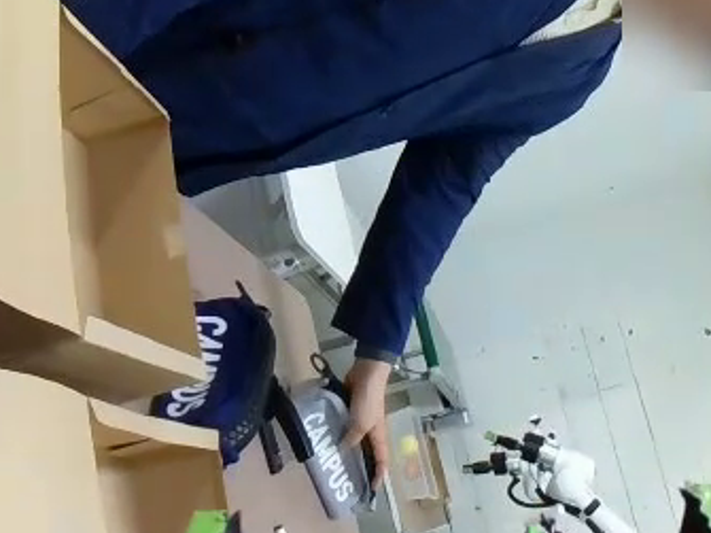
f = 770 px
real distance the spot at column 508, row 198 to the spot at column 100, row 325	3.3 m
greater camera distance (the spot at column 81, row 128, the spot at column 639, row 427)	The spot at column 639, row 427
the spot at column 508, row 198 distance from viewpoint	3.6 m
